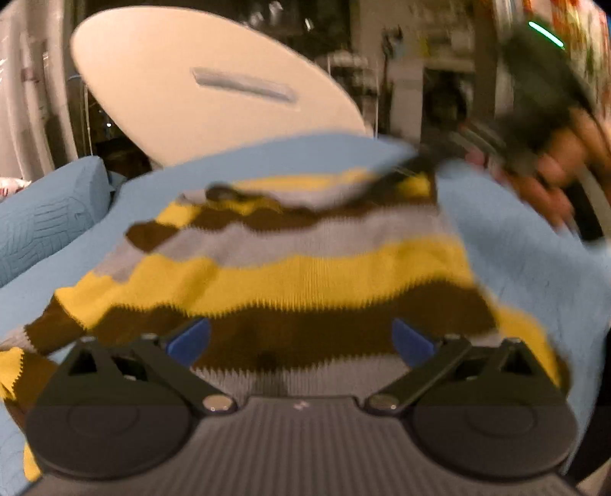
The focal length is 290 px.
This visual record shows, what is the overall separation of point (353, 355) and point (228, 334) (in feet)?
0.313

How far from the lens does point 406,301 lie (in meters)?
0.229

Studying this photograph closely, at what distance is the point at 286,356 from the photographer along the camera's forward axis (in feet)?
0.637

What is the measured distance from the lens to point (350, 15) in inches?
107.91

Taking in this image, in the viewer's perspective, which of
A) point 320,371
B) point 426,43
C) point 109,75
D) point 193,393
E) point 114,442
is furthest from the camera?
point 426,43

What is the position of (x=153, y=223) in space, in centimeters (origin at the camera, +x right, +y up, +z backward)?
(-21.8, 5.5, -37.5)

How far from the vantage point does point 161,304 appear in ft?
0.788

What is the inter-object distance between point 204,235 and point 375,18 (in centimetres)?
403.8

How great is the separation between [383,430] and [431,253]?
258 mm

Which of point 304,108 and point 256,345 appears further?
point 304,108

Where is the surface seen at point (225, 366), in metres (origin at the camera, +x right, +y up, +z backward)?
(-0.056, -0.074, -0.188)

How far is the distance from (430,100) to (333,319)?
335.3cm

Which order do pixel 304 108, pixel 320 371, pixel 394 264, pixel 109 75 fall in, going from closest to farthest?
pixel 320 371, pixel 394 264, pixel 109 75, pixel 304 108

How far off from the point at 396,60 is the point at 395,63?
1.84 inches

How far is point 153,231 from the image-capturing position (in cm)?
35.5

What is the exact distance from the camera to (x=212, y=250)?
30.8 centimetres

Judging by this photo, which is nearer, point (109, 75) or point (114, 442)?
point (114, 442)

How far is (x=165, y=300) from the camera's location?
244 mm

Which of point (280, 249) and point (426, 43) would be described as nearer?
point (280, 249)

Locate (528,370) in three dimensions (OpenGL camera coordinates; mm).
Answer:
(71, -34, -65)

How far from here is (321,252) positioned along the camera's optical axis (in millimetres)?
296

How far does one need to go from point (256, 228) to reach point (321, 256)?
0.097 m

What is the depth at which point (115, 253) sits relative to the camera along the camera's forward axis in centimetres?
31.6
